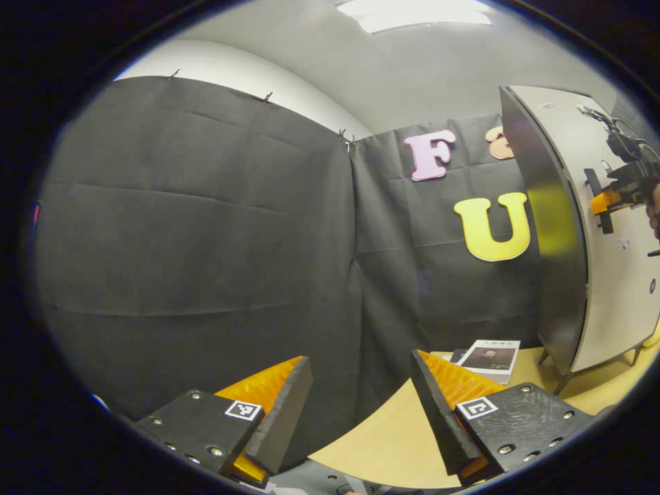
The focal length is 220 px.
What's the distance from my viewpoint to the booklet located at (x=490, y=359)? 43.7 centimeters
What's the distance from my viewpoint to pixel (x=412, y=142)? 109.8 centimeters
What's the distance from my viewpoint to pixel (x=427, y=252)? 93.4 centimeters
